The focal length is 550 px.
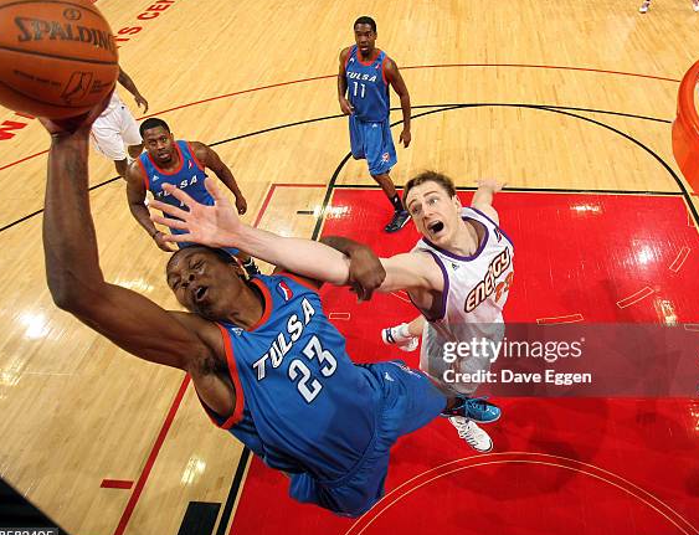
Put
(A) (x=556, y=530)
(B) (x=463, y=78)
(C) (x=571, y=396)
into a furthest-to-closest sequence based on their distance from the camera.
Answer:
(B) (x=463, y=78) > (C) (x=571, y=396) > (A) (x=556, y=530)

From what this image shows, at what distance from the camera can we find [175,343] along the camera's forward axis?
1.98m

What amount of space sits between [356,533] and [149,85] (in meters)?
7.45

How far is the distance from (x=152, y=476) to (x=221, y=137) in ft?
14.9

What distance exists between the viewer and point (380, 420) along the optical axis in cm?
263

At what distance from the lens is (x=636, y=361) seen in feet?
12.6

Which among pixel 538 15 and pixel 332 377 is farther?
pixel 538 15

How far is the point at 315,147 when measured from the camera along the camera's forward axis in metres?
6.56

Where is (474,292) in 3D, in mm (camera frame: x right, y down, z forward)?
(623, 123, 2730)

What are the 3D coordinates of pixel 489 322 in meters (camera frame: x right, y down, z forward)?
(0.79, 0.31, 3.09)

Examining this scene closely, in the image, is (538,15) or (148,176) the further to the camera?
(538,15)

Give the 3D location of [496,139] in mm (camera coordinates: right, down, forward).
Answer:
(1718, -1499, 6420)

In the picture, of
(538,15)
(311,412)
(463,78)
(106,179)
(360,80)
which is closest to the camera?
(311,412)

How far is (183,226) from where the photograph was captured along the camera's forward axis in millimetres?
2056

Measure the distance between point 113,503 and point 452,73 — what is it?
22.5 ft

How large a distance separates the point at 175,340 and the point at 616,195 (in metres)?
4.75

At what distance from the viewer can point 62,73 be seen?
1.75 meters

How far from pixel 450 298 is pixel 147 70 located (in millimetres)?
7880

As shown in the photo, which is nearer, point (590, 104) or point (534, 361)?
point (534, 361)

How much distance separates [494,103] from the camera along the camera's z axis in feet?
23.4

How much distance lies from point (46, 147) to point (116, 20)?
490 cm

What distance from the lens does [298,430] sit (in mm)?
2253

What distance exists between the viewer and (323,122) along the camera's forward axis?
23.2 ft
